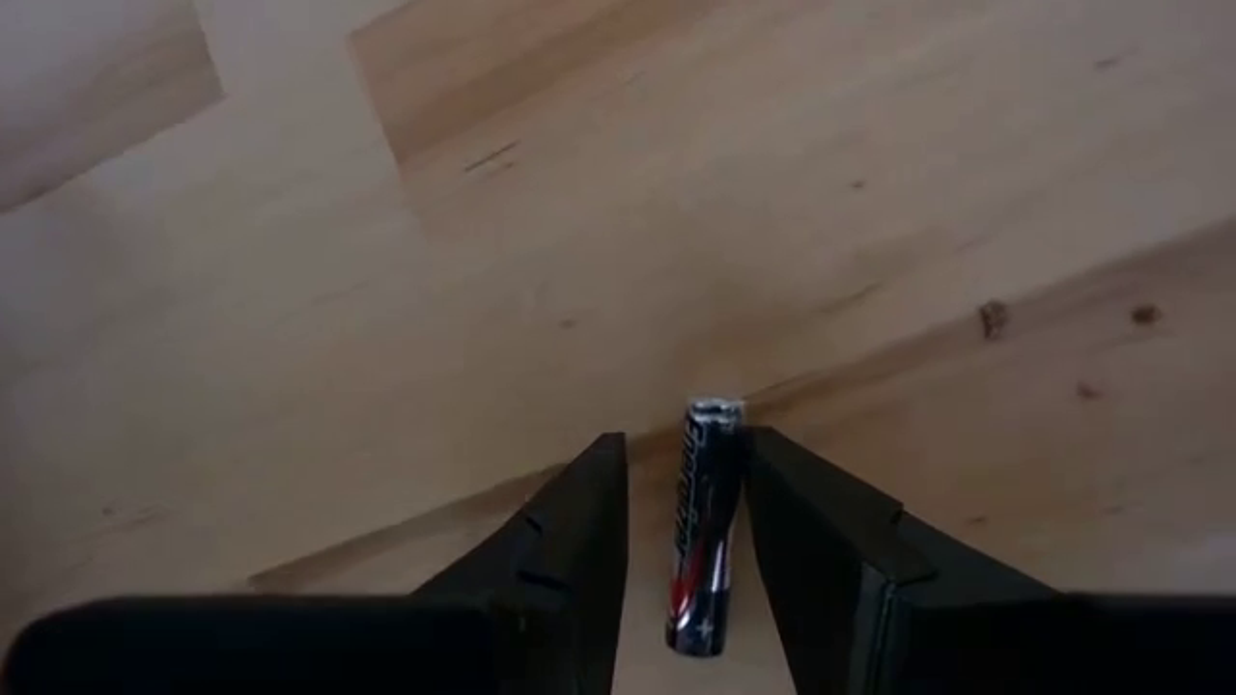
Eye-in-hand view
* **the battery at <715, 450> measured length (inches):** 1.7
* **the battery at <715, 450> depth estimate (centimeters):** 10.5
